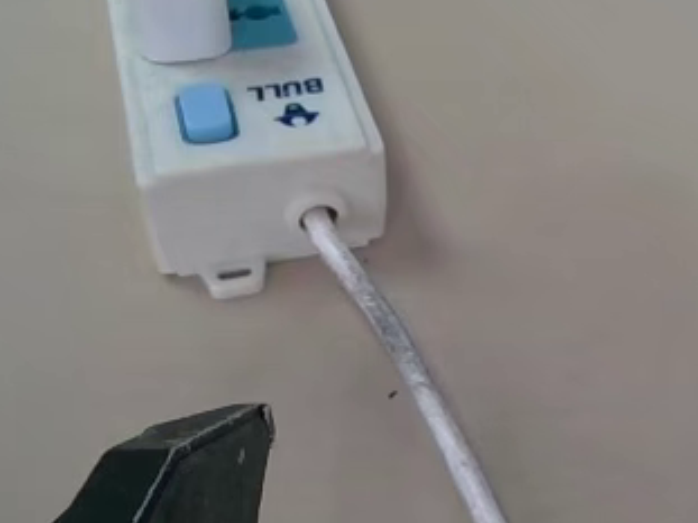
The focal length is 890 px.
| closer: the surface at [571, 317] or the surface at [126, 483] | surface at [126, 483] |
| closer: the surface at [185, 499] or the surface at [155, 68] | surface at [185, 499] |
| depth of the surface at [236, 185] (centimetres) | 20.8 |
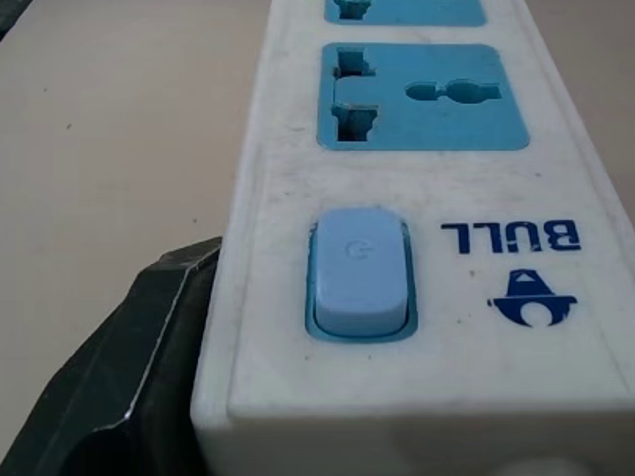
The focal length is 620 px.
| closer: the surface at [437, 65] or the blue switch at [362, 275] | blue switch at [362, 275] |
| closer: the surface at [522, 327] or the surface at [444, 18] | surface at [522, 327] |
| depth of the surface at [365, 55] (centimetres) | 10.4 |
